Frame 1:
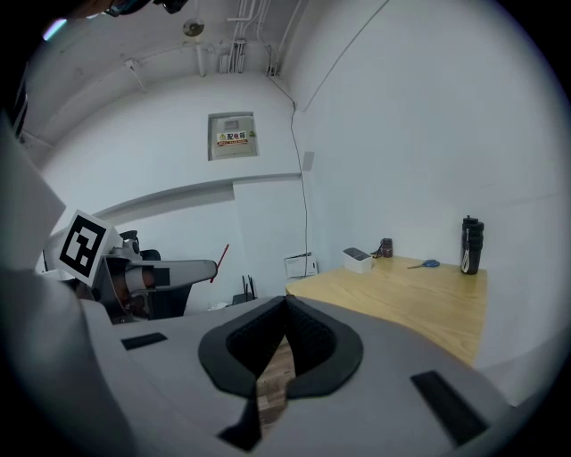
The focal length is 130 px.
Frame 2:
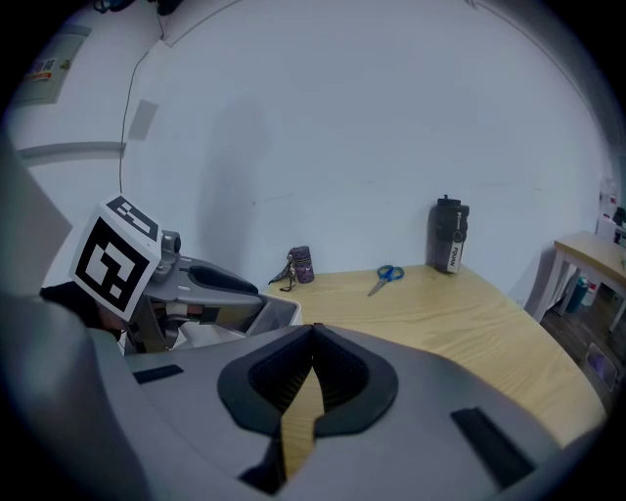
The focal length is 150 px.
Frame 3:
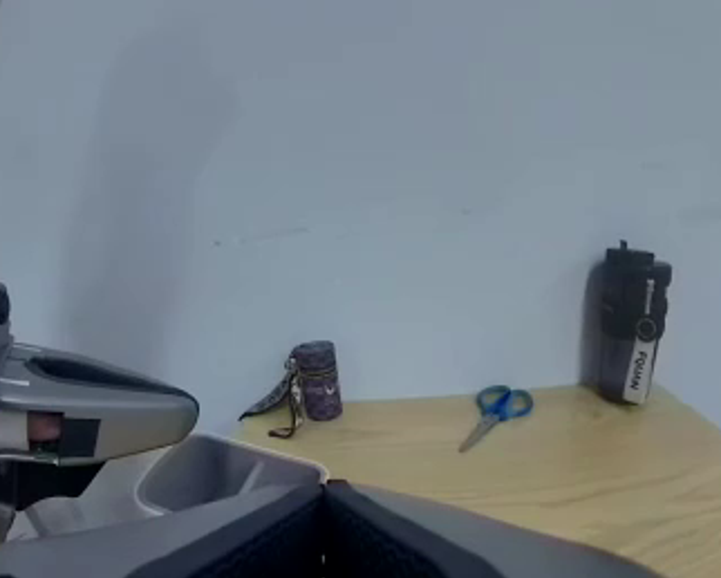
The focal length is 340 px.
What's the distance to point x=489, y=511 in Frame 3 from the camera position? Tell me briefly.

Approximately 9.6 inches.

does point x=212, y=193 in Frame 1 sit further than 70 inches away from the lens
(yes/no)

No

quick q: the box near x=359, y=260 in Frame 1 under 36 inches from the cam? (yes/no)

Yes

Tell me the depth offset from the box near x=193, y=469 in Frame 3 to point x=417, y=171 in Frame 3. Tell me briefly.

Roughly 7.3 inches farther from the camera.

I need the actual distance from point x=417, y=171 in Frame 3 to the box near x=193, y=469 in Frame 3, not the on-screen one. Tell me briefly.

Roughly 15.3 inches in a straight line.

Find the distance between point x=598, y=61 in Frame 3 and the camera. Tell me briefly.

I'd estimate 14.1 inches.

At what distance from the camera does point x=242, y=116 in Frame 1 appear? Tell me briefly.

I'd say 43.9 inches.

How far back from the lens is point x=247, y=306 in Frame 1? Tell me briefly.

About 3.4 inches from the camera.

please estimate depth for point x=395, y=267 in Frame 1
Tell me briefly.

About 19.1 inches from the camera.

